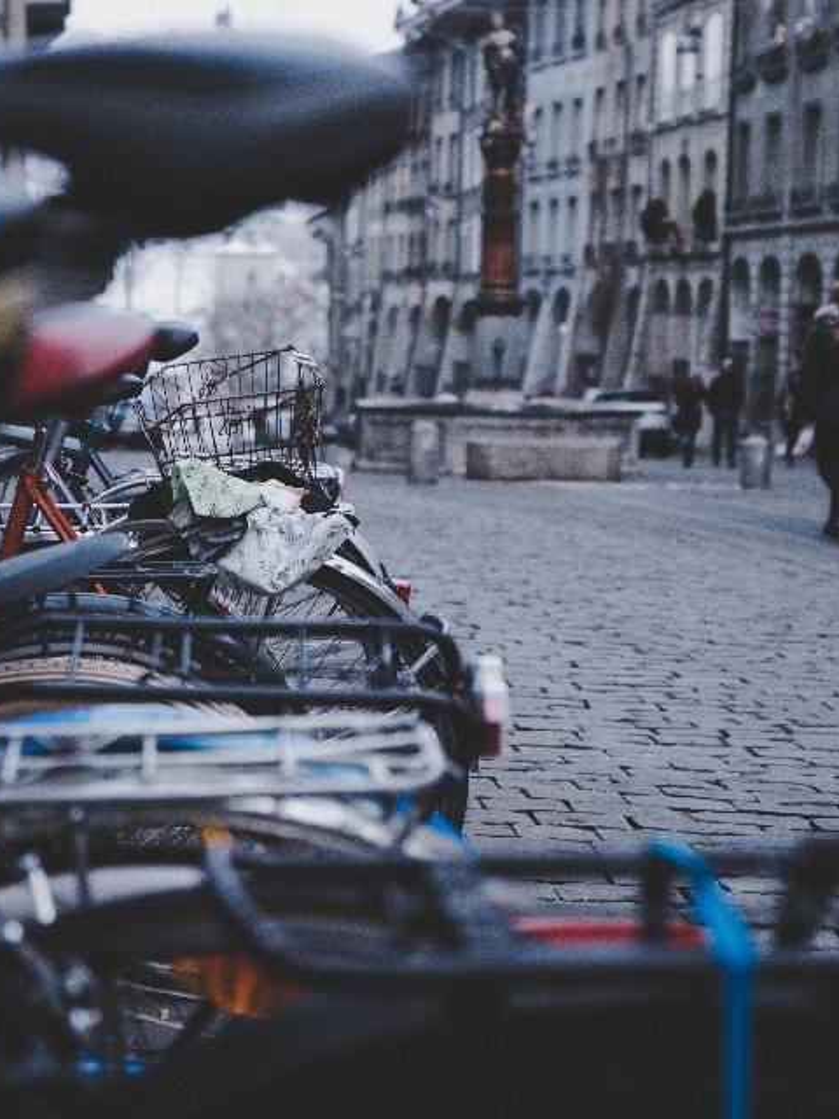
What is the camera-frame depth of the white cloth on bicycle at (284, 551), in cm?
472.3
